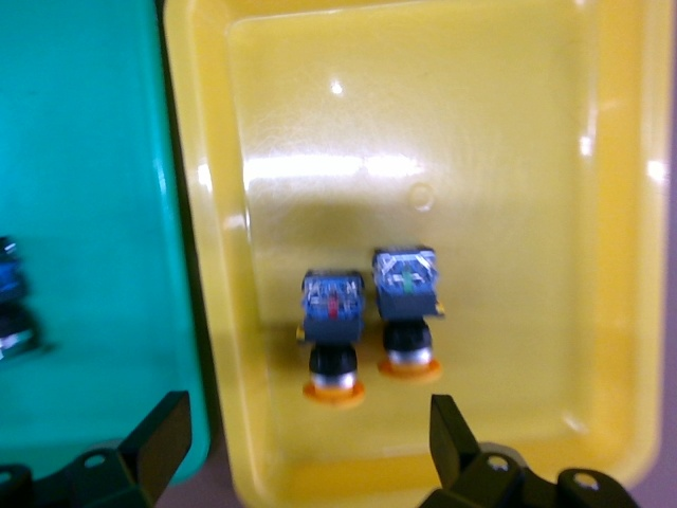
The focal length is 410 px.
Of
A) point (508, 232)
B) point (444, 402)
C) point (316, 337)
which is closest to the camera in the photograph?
point (444, 402)

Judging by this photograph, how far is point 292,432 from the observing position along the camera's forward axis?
27.6 cm

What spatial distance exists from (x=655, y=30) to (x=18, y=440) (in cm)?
45.7

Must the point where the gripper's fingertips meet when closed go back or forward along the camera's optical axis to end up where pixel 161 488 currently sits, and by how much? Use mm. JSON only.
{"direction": "back", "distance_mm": 38}

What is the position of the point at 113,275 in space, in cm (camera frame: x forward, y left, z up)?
(25.9, 14.5, -1.3)

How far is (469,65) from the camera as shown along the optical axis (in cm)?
24.2

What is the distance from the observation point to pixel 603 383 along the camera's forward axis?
0.268 metres

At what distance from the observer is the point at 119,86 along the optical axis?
242 millimetres

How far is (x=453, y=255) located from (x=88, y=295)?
235 millimetres

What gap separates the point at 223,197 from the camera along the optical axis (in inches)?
9.20

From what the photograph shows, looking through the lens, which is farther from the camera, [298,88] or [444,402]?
[298,88]

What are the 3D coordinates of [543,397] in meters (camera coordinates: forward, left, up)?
(0.277, -0.138, -0.097)

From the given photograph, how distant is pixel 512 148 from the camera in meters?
0.250

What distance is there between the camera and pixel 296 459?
0.278 meters

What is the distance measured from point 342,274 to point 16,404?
0.767 ft

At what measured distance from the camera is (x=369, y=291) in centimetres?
26.3

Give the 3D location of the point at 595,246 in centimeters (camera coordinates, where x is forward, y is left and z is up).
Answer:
(25.9, -16.2, 0.6)

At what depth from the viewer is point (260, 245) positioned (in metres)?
0.256

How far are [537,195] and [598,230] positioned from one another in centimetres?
4.5

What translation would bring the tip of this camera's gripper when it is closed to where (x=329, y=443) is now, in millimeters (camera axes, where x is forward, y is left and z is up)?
(114, -3, -69)

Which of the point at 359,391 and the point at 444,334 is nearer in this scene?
the point at 359,391

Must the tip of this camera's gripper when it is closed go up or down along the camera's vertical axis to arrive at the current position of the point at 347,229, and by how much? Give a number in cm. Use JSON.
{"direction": "up", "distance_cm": 7.6}

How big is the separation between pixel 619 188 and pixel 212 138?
239mm

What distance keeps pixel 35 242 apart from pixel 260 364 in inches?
6.33

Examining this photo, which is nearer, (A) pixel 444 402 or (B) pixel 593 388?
(A) pixel 444 402

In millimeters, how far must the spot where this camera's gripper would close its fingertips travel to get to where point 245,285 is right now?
107

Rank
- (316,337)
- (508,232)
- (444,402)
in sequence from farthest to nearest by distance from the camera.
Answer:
(508,232) → (316,337) → (444,402)
